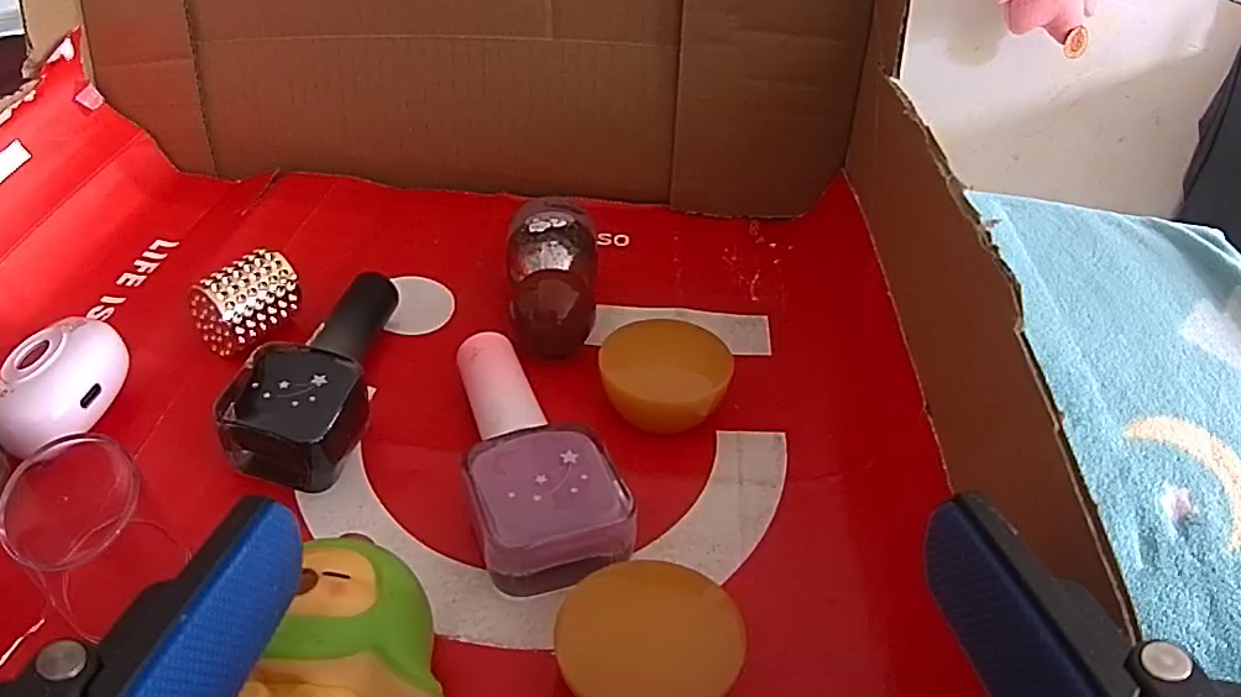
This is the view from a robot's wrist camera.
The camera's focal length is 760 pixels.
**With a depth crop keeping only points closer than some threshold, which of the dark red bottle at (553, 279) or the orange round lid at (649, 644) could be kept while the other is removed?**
the orange round lid

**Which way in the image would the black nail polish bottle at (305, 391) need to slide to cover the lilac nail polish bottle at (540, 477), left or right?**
right

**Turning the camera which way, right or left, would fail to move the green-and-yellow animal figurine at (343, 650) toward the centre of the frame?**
right

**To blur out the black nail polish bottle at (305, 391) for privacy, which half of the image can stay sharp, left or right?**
right

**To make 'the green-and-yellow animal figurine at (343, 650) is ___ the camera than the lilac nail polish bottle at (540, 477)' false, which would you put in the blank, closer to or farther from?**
farther from

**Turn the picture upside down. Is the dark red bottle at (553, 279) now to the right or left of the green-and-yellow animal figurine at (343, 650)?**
left

